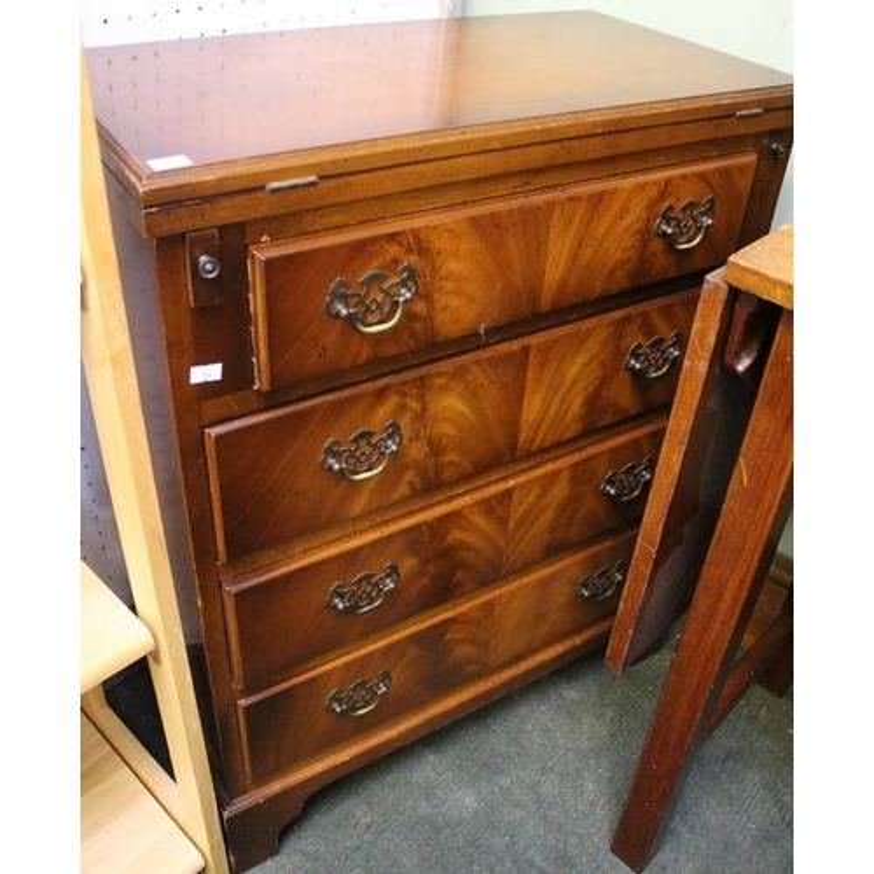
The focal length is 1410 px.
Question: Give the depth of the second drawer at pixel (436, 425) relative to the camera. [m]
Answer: Roughly 1.37 meters.

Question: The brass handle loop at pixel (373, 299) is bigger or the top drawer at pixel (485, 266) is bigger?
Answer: my pick is the top drawer

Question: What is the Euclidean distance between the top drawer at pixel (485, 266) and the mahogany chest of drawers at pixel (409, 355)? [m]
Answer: It comes to 0.11 meters.

